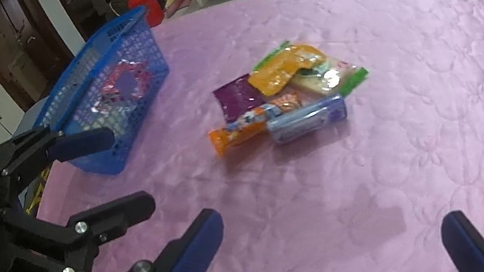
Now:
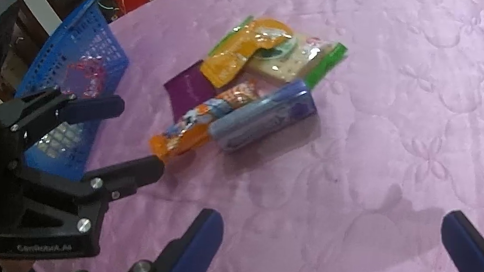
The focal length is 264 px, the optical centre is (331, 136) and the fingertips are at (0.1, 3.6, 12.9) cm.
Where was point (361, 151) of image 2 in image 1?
[380, 145]
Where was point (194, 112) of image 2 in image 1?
[252, 113]
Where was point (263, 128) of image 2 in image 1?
[308, 127]
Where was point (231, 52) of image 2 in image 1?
[275, 69]
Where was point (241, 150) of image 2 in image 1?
[289, 143]
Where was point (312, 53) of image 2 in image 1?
[342, 74]
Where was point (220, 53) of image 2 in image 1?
[265, 69]
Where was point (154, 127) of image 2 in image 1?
[204, 125]
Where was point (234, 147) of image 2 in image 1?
[284, 141]
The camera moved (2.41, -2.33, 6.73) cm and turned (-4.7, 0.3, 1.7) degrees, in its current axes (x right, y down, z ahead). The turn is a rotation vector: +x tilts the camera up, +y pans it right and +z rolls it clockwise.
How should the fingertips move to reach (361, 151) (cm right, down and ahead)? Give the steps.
Same point in image 1: (380, 145)
Lens distortion: small
With the camera's turn undone = (380, 145) rotated by (4.7, -0.3, -1.7) degrees = (379, 122)
Shift in y = 122 - 151 = -29 px
Pixels from centre = 122 - 136 = -14 px
Depth = (focal length × move down - pixels from centre × move ahead) / shift = (264 × (-2.33) - (-14) × 6.73) / (-29) = (-615.12 - (-94.22)) / (-29) = -520.9 / (-29) = 18.0 cm
Right of the camera = (x - centre x) × depth / focal length = (361 - 331) × 18.0 / 264 = 2.0 cm
Down from the camera = (y - centre y) × depth / focal length = (151 - 136) × 18.0 / 264 = 1.0 cm
From the fingertips = (right, down, depth) - fingertips = (2.0, 1.0, 18.0) - (0.1, 3.6, 12.9) = (1.9, -2.6, 5.1) cm
Is that point where the fingertips would close? no
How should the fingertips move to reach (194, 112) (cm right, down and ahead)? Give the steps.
Same point in image 1: (252, 113)
Lens distortion: too large to triangulate
Depth ≈ 18.5 cm
Right of the camera ≈ -10.7 cm
Down from the camera ≈ -1.9 cm
From the fingertips = (right, down, depth) - fingertips = (-10.7, -1.9, 18.5) - (0.1, 3.6, 12.9) = (-10.8, -5.5, 5.6) cm
Is that point where the fingertips would close? no
